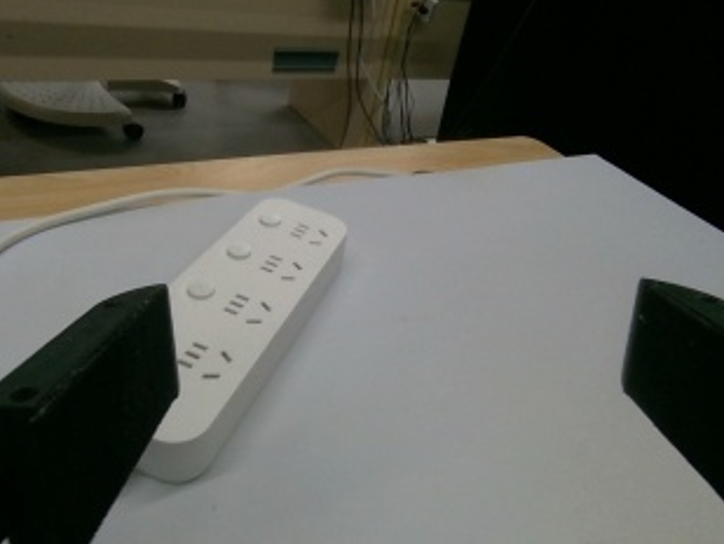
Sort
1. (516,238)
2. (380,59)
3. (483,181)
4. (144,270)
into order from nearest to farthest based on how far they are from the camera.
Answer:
(144,270)
(516,238)
(483,181)
(380,59)

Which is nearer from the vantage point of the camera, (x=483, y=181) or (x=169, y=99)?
(x=483, y=181)

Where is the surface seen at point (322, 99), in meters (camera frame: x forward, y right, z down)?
(1.968, -0.155, -0.670)

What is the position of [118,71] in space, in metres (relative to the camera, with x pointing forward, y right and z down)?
(1.314, -0.644, -0.530)

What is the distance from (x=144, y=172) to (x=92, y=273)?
0.171 metres

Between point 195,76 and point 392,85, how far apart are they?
67.4 centimetres

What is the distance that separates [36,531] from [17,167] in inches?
69.58

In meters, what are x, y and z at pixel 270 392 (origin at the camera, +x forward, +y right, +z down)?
(0.272, -0.049, 0.065)

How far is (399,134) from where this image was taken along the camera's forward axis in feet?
6.312

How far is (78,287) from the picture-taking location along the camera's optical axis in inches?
11.89

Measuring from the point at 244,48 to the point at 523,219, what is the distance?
4.001 ft

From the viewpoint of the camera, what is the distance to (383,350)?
0.314m

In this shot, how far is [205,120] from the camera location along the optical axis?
198.4 cm

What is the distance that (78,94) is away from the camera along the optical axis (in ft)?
5.522

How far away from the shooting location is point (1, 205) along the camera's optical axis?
378mm

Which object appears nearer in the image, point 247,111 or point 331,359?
point 331,359

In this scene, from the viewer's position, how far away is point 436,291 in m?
0.371

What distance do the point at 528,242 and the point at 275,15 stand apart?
1255 millimetres

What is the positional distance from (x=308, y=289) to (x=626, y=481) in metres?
0.203

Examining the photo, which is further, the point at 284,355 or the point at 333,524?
the point at 284,355

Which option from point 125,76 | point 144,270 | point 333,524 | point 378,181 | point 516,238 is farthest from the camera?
point 125,76

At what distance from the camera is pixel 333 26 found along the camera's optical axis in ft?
4.997

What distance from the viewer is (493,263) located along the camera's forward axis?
417 mm
